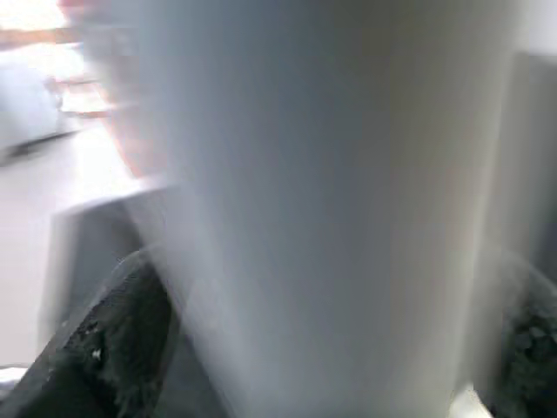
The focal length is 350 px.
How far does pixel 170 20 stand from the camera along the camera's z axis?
0.138 feet

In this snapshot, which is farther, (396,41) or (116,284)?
(116,284)

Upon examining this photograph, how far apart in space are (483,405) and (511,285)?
0.029 metres

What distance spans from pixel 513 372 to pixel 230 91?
0.071 metres

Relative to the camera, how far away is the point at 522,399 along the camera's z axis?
6.5cm

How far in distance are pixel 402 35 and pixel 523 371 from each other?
0.209 feet

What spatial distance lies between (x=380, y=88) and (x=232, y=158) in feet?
0.067

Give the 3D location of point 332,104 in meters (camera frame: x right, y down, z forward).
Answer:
(0.006, -0.012, 0.041)

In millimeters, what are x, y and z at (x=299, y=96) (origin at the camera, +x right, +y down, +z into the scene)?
(3, -13, 42)

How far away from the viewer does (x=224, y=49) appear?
4.2 cm

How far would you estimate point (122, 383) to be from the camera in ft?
0.210

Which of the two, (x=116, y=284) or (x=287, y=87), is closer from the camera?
(x=287, y=87)

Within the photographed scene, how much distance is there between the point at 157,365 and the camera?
0.072m

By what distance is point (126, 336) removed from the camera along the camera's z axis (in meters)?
0.064

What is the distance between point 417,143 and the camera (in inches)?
1.75

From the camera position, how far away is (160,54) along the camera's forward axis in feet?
0.147

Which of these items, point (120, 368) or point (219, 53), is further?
point (120, 368)

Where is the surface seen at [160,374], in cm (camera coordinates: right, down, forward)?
(-2.4, 3.5, 7.3)

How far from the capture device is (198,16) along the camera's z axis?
4.1 cm
